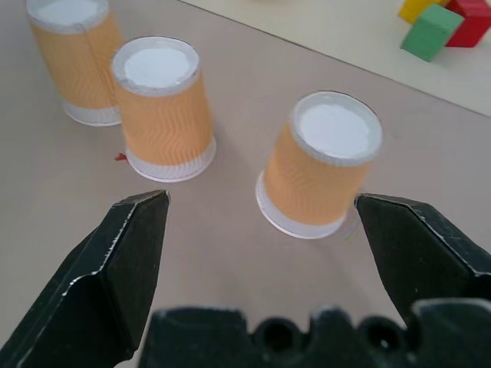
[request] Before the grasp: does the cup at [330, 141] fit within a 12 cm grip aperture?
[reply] yes
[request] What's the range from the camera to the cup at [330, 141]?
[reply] approximately 6.6 in
